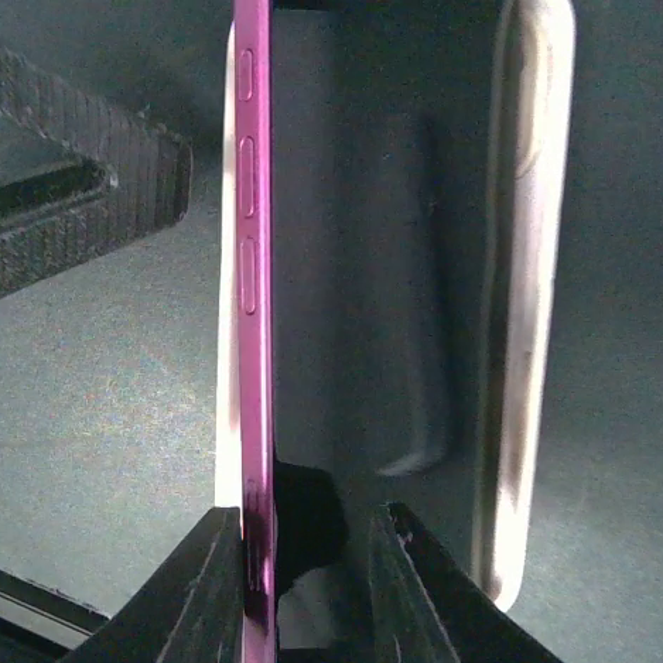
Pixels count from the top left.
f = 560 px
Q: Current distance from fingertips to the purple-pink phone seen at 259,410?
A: It measures 0.023 m.
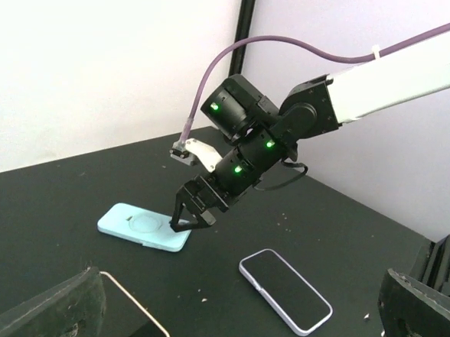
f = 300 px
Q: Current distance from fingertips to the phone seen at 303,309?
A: It measures 0.388 m.
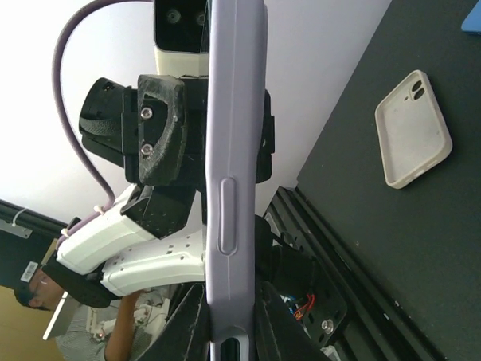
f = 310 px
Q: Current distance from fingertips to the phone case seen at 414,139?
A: It measures 0.338 m.
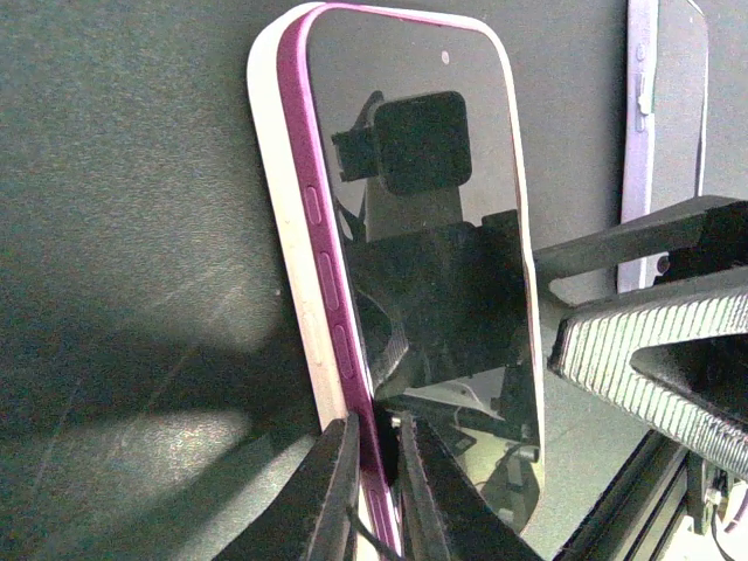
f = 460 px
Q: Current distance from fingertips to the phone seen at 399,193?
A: It measures 0.052 m.
